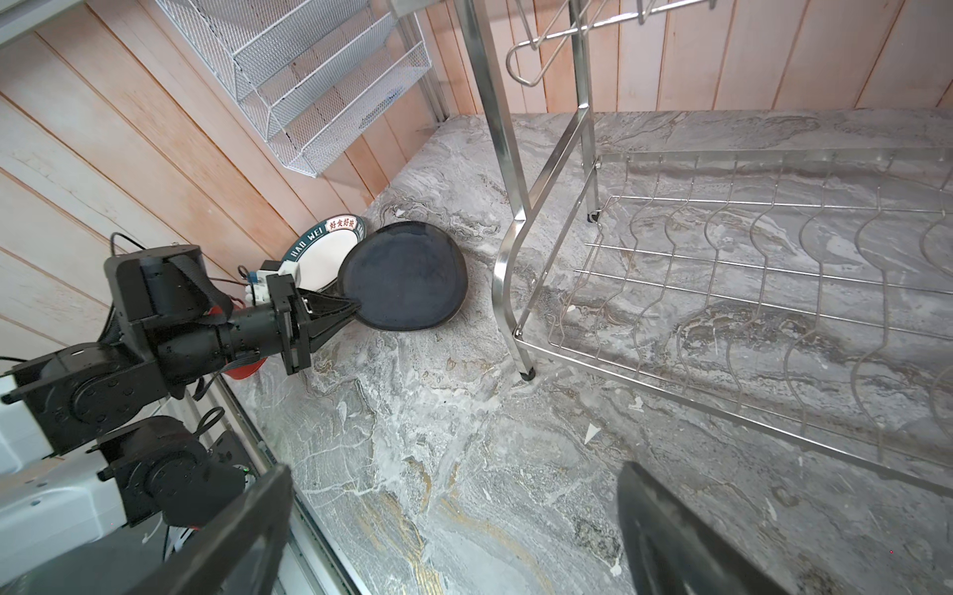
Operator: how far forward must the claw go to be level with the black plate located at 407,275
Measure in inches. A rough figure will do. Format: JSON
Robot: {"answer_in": 14}
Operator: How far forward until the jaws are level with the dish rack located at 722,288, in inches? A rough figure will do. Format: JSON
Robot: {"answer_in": 9}
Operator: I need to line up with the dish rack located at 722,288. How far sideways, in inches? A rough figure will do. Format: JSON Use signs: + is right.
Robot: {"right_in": 11}
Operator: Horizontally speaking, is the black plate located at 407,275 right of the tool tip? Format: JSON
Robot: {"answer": false}
